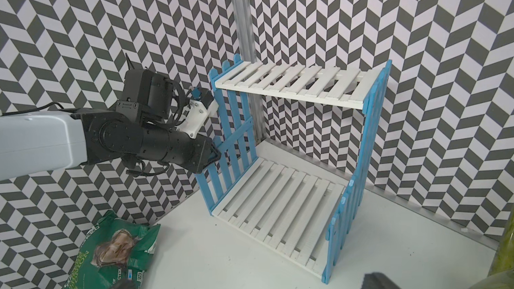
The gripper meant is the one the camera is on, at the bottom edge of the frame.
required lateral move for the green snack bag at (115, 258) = left
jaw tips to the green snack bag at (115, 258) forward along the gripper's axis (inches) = 9.7
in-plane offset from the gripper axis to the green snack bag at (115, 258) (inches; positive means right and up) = -8.8, -11.3
